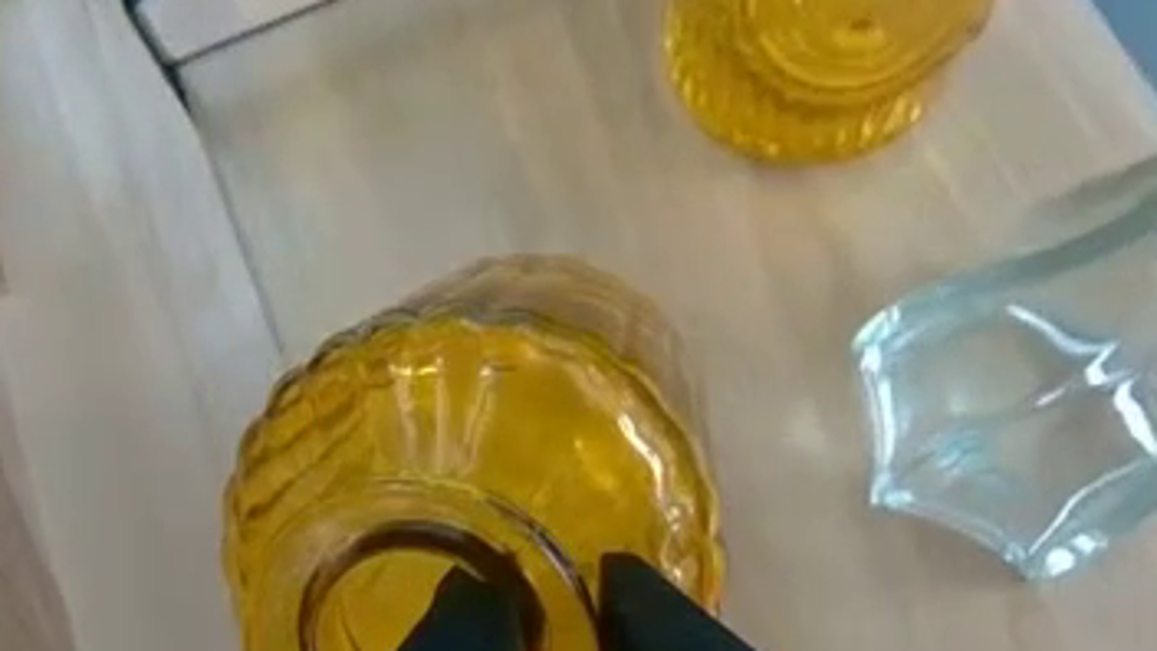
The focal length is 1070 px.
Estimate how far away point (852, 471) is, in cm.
21.1
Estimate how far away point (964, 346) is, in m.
0.215
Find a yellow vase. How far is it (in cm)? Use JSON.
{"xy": [474, 491], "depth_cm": 10.6}
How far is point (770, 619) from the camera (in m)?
0.205
